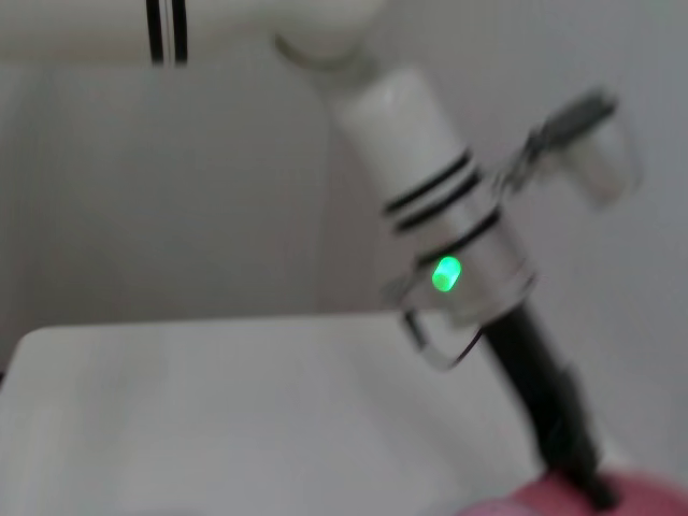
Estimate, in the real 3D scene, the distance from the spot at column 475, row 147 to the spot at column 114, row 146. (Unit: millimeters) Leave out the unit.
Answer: 631
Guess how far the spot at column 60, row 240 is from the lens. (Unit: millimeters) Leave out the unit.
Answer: 1180
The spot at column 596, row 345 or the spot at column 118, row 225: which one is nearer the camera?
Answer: spot at column 596, row 345
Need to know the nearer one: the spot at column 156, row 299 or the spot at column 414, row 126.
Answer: spot at column 414, row 126
